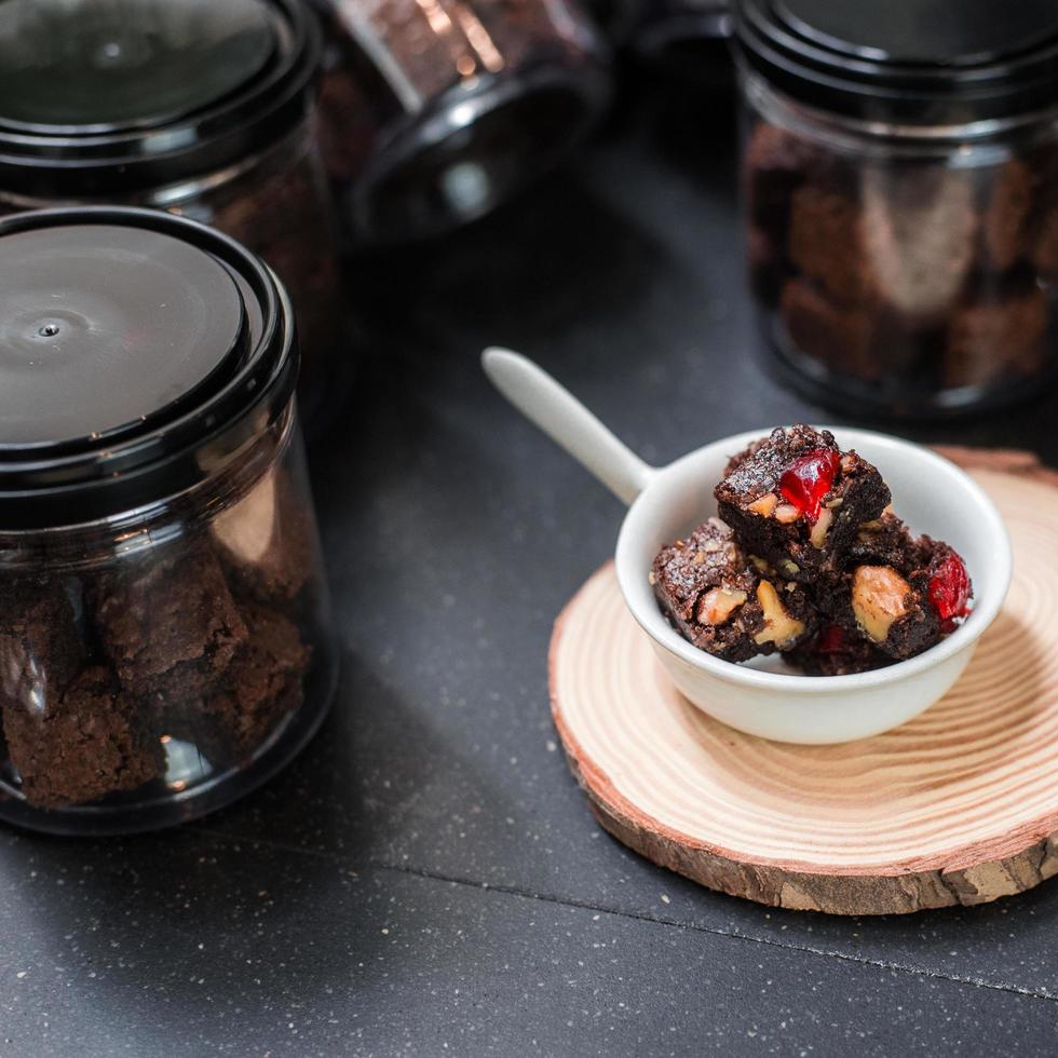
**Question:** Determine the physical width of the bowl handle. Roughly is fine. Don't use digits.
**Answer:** one centimetre

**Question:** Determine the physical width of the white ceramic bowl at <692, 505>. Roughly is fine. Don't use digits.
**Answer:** seven centimetres

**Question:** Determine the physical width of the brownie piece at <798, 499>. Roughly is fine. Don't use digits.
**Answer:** three centimetres

